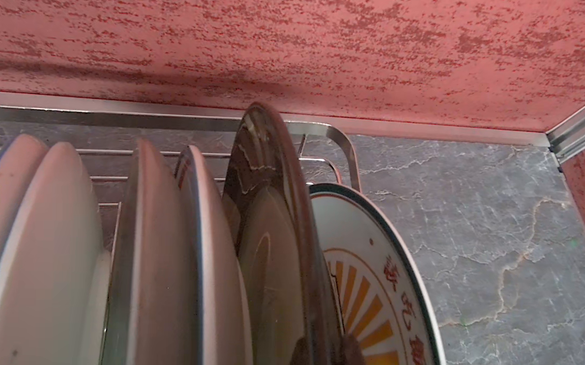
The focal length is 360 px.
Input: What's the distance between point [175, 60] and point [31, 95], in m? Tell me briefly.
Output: The segment joining point [175, 60] and point [31, 95] has a length of 0.143 metres.
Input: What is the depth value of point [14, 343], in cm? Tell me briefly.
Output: The camera sees point [14, 343] at a depth of 9.2 centimetres.
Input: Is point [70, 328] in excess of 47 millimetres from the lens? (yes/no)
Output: Yes
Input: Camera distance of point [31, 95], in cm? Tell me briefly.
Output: In camera coordinates, point [31, 95] has a depth of 35.1 centimetres.
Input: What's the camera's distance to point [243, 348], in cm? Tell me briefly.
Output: From the viewpoint of this photo, point [243, 348] is 10.4 centimetres away.
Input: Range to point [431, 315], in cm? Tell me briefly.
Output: From where the picture was taken, point [431, 315] is about 13.2 centimetres away.
